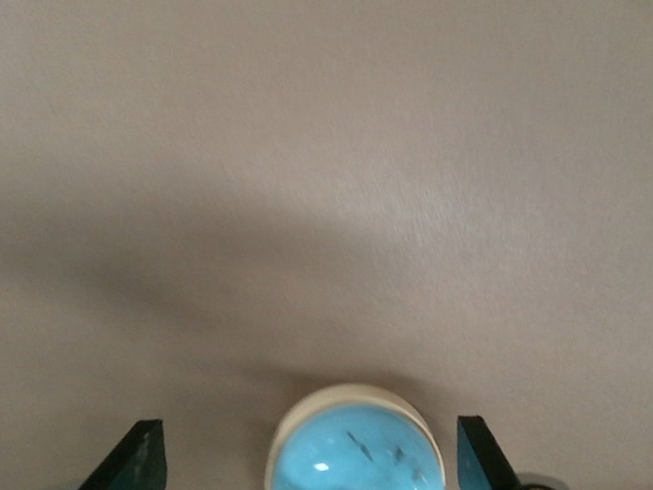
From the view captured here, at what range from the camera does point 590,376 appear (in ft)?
0.611

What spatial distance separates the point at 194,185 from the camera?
0.181 m

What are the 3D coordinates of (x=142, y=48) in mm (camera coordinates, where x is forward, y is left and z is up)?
(179, 66, 70)

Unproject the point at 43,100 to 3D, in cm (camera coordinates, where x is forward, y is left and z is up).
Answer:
(17.9, 10.1, 5.1)

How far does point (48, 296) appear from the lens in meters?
0.181

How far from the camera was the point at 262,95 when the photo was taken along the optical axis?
18.1cm

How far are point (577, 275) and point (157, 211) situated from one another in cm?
15.8

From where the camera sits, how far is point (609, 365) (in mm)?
186

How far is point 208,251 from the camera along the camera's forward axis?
0.182 meters

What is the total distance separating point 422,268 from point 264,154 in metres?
0.071

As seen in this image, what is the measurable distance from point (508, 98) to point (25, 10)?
6.94 inches

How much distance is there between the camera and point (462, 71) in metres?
0.182

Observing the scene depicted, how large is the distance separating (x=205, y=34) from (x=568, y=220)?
0.151 metres

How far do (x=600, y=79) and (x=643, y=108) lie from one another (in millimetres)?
20

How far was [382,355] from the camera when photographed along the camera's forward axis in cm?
18.5

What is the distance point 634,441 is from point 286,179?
0.550 ft

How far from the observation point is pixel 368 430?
0.161 m

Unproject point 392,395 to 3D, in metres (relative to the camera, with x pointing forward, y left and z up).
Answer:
(0.185, -0.025, -0.056)
